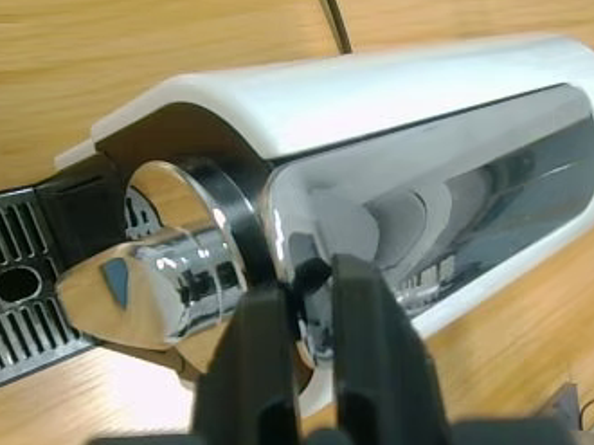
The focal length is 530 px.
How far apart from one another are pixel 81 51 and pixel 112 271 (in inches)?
8.16

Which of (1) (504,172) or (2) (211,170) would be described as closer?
(2) (211,170)

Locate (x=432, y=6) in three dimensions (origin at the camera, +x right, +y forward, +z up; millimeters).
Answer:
(122, 512, 190)

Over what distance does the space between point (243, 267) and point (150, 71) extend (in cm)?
23.2

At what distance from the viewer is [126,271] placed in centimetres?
13.6

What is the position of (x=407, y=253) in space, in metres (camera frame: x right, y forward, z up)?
(0.033, 0.159, -0.009)

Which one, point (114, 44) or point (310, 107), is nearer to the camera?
point (310, 107)

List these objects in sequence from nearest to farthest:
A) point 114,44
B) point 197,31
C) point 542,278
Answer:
point 114,44 < point 197,31 < point 542,278

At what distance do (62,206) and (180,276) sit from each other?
15.6 cm

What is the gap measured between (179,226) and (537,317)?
0.60 meters

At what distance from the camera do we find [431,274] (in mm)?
165

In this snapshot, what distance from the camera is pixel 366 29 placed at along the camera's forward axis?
452mm

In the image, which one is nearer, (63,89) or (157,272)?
(157,272)

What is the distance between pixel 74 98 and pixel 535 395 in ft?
1.96

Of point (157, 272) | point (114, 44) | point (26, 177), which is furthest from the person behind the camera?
point (114, 44)

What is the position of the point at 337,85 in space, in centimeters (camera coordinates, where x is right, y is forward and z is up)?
(1.1, 15.4, 3.7)

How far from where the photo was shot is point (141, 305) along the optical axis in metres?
0.14

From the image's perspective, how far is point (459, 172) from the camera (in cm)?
17.1

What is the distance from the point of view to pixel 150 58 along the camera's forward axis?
331mm

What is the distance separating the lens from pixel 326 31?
424 mm

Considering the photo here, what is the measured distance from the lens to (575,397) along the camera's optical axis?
0.69 metres

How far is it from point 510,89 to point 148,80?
215mm

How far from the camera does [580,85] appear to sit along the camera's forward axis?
0.693 feet
